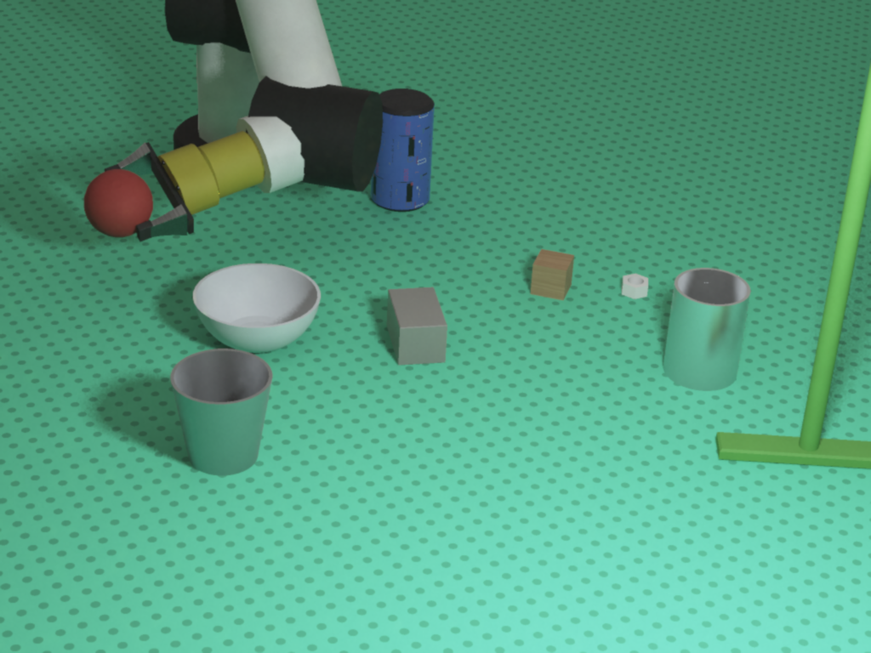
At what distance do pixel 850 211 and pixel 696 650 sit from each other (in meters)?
0.378

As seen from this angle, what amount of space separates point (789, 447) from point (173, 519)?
21.38 inches

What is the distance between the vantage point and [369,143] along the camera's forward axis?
1.787 meters

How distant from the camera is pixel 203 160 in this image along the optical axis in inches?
67.98

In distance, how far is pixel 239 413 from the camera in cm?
145.5

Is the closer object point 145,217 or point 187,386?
point 187,386

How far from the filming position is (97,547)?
1.407 metres

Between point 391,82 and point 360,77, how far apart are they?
4.2 centimetres

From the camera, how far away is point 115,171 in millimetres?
1702

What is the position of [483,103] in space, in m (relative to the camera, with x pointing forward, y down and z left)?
(2.181, -0.279, -0.060)

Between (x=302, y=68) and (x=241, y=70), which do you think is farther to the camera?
(x=241, y=70)

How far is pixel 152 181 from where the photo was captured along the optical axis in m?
1.958

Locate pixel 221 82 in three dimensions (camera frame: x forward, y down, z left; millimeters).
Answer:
(1922, -268, 235)

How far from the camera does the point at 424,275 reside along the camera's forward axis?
180.7 centimetres

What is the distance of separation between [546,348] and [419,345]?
13.1cm

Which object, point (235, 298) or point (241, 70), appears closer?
point (235, 298)

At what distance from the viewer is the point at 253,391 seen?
1.517 m
